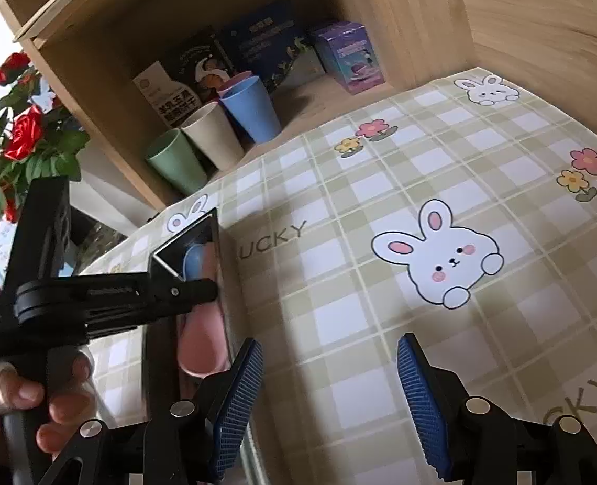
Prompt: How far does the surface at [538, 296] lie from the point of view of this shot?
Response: about 0.163 m

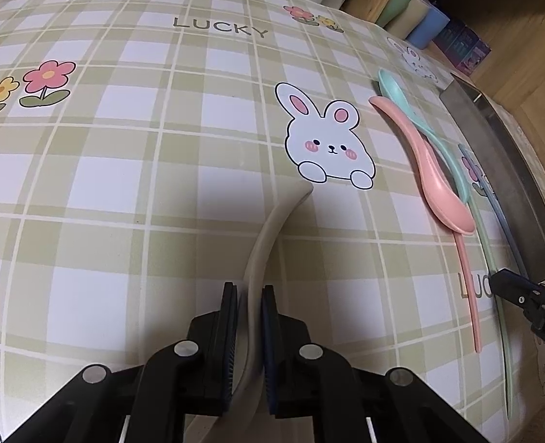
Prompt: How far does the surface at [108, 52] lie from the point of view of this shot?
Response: about 0.173 m

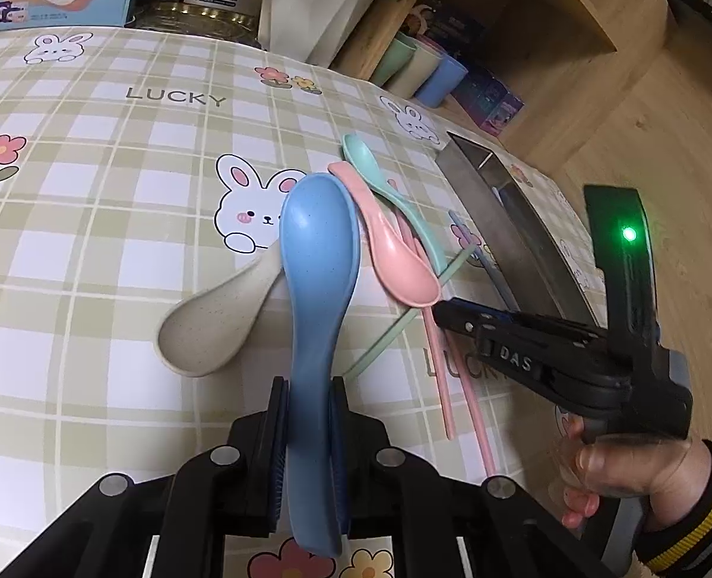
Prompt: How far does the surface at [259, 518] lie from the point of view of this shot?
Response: about 0.062 m

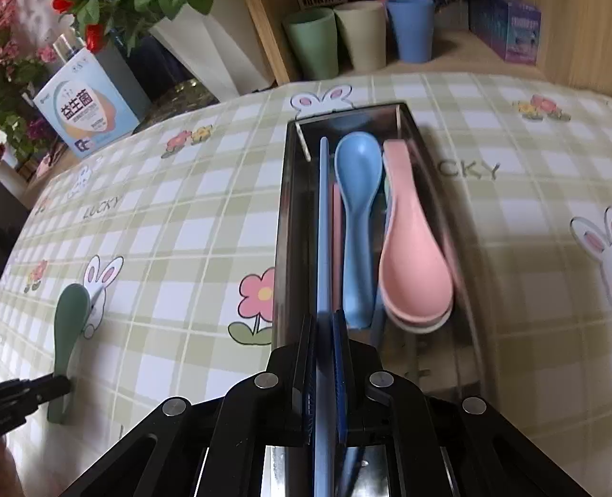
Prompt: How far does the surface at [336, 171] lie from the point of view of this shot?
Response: about 0.216 m

